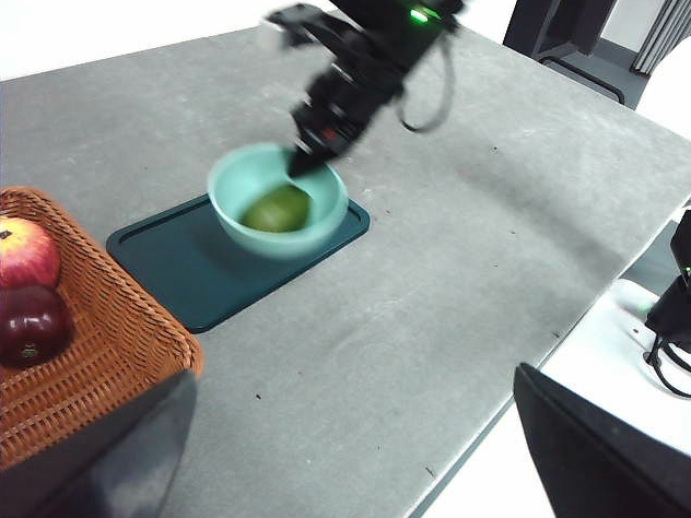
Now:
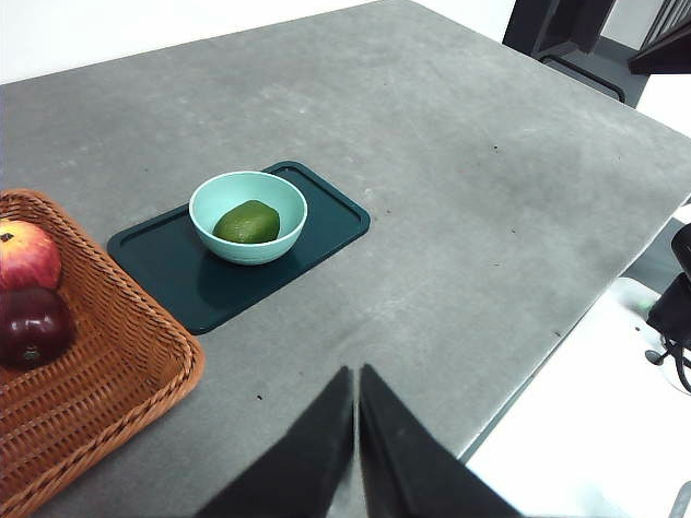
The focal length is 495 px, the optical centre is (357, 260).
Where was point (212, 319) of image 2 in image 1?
[212, 318]
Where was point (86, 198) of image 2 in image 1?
[85, 196]
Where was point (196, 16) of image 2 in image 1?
[196, 15]
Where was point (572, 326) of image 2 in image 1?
[571, 327]
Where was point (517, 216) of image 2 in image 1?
[517, 217]
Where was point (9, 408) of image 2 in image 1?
[6, 406]
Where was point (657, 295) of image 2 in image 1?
[656, 297]
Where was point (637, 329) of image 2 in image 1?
[636, 331]
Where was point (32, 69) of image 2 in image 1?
[31, 66]
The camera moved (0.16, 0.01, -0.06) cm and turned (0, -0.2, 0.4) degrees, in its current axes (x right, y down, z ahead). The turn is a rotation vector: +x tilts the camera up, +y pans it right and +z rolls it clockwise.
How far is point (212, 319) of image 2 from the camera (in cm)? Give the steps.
Match in image 1: (212, 318)
Lens distortion: small
With the camera's turn undone = (212, 318) rotated by (0, 0.2, -0.4) degrees = (214, 319)
Parallax in x = 214 − 212 = 2 px, too small to triangulate
Depth ≈ 47.7 cm
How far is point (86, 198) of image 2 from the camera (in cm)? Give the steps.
Match in image 1: (85, 196)
Lens distortion: small
With the camera's turn undone = (85, 196) rotated by (0, 0.2, -0.4) degrees = (87, 198)
Parallax in x = 87 − 86 = 1 px, too small to triangulate
Depth ≈ 56.8 cm
